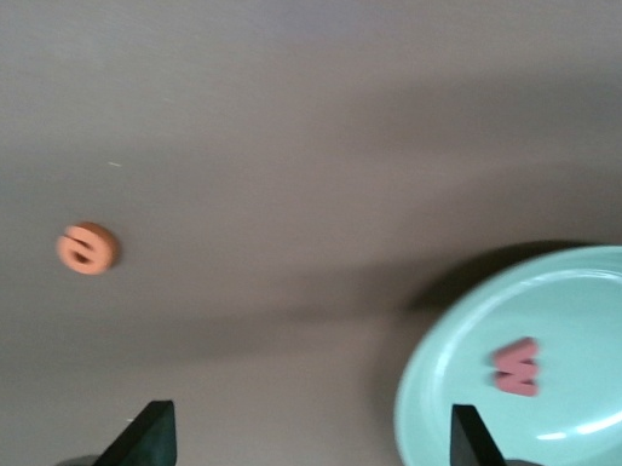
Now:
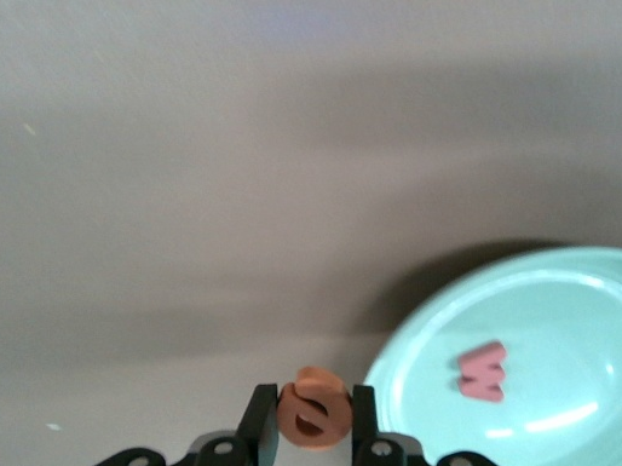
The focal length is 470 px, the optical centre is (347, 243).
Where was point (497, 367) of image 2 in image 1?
[530, 362]
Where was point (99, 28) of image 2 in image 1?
[170, 76]
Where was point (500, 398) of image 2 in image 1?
[535, 393]
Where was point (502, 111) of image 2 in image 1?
[521, 125]
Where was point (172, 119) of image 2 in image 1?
[230, 147]
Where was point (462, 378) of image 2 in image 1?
[497, 373]
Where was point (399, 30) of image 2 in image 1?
[423, 60]
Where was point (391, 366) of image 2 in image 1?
[429, 361]
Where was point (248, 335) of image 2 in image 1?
[299, 335]
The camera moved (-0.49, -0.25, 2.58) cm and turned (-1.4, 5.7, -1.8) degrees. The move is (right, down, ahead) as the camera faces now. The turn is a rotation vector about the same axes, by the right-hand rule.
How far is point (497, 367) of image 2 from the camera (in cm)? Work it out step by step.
Match in image 1: (530, 362)
Lens distortion: small
With the camera's turn undone = (530, 362) rotated by (1.4, -5.7, 1.8) degrees = (474, 351)
Shift in x = 474 - 497 = -23 px
Pixels from centre = 474 - 347 = 127 px
Depth = (focal length * move right - pixels from centre * move ahead) / shift = (470 * (-0.49) - 127 * 2.58) / (-23) = (-230.3 - 327.66) / (-23) = -557.96 / (-23) = 24.3 cm
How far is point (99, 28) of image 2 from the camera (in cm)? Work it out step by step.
Match in image 1: (170, 76)
Lens distortion: small
With the camera's turn undone = (170, 76) rotated by (1.4, -5.7, 1.8) degrees = (118, 49)
Shift in y = 49 - 28 = 21 px
Pixels from centre = 49 - 243 = -194 px
Depth = (focal length * move down - pixels from centre * move ahead) / shift = (470 * (-0.25) - (-194) * 2.58) / 21 = (-117.5 - (-500.52)) / 21 = 383.02 / 21 = 18.2 cm
